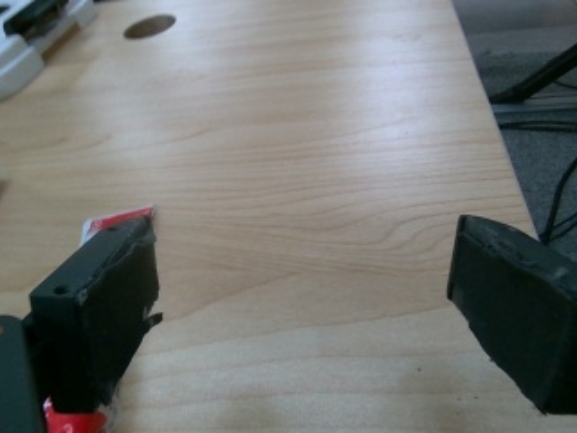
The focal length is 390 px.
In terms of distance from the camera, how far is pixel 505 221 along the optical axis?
0.152 metres

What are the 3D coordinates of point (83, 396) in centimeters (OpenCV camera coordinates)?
(-3.6, 3.1, 6.7)

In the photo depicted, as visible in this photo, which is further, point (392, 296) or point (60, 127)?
point (60, 127)

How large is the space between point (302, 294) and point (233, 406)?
0.144ft

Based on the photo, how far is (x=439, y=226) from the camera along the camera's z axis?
155 mm

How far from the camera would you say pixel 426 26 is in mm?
264

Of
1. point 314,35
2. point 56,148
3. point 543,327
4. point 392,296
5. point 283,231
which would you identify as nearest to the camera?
point 543,327

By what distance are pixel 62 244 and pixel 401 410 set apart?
0.160 metres

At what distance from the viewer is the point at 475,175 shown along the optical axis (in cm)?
16.9

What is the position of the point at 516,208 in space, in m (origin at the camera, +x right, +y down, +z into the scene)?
(0.088, -0.003, 0.155)

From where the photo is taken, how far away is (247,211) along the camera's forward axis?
6.90 inches

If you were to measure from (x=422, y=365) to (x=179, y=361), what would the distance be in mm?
80

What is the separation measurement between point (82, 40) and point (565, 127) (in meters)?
1.149

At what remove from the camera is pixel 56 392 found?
67 millimetres

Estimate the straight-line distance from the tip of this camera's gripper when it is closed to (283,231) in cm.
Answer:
5.2

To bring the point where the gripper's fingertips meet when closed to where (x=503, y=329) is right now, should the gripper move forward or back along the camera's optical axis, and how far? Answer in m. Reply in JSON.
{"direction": "back", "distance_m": 0.034}

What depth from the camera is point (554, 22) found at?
4.587 feet

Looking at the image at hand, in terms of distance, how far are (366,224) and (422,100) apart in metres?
0.090

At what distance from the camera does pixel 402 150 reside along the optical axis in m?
0.186

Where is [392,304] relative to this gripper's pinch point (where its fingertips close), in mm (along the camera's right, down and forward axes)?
(32, 24, 23)

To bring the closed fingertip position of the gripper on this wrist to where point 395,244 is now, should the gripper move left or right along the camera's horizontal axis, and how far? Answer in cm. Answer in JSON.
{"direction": "right", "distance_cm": 3.7}

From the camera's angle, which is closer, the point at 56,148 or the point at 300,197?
the point at 300,197

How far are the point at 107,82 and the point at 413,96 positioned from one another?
219mm

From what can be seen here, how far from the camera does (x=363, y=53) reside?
0.253 m

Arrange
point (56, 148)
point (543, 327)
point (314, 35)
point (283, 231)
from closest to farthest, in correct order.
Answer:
1. point (543, 327)
2. point (283, 231)
3. point (56, 148)
4. point (314, 35)

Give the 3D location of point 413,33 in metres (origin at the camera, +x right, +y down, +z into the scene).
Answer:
(0.082, -0.120, 0.259)

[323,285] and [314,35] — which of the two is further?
[314,35]
